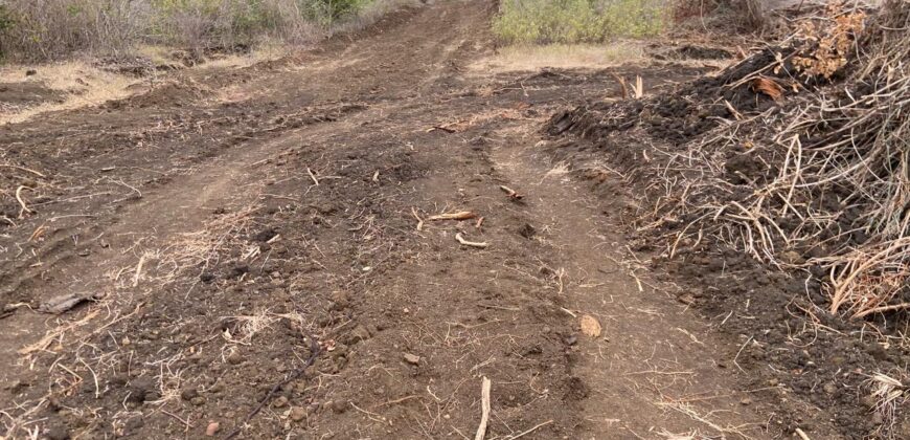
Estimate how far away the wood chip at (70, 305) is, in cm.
335.5
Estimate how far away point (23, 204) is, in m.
4.449
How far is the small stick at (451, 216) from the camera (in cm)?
410.2
